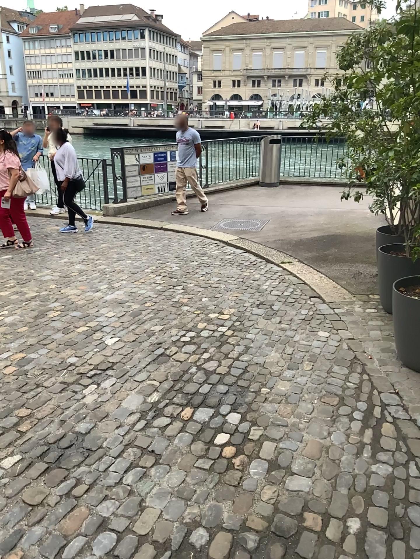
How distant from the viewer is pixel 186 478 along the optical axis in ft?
7.04

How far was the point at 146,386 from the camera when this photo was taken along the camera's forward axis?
291 cm

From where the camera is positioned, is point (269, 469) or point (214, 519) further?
point (269, 469)

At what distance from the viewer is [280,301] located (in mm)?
4387

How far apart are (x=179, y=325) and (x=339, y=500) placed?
80.7 inches

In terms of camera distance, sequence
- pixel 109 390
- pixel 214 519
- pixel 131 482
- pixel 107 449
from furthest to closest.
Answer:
pixel 109 390 → pixel 107 449 → pixel 131 482 → pixel 214 519

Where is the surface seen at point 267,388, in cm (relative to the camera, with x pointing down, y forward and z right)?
(72, 291, 36)

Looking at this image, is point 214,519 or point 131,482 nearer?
point 214,519

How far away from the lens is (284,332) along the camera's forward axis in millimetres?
3736

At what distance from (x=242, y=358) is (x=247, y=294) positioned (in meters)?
1.32

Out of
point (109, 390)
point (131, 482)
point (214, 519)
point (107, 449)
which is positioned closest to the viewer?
point (214, 519)

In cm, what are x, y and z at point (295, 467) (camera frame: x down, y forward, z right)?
(93, 222, 41)

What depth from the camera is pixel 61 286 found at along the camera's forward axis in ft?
15.7

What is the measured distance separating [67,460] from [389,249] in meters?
3.28

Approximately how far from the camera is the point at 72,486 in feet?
6.82

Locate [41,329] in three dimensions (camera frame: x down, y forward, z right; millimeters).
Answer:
(452, 3723, -1340)

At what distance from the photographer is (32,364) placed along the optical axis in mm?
3164

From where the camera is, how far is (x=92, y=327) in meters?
3.78

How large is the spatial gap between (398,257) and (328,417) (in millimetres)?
1980

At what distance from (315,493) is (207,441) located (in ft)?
1.96

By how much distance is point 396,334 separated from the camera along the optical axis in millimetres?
3127

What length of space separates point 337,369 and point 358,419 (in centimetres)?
58
